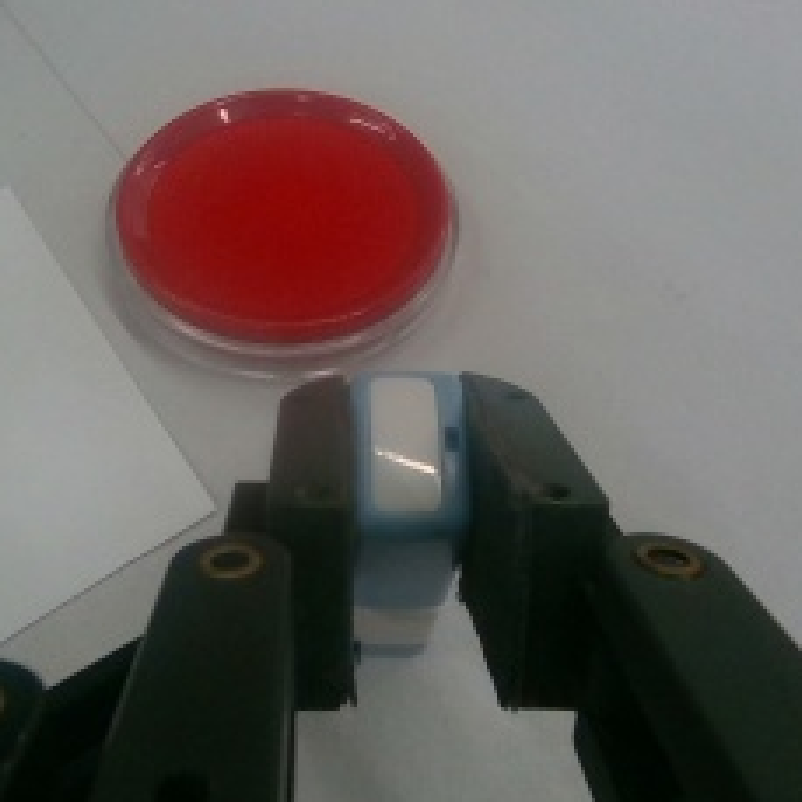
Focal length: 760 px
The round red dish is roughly 75mm across.
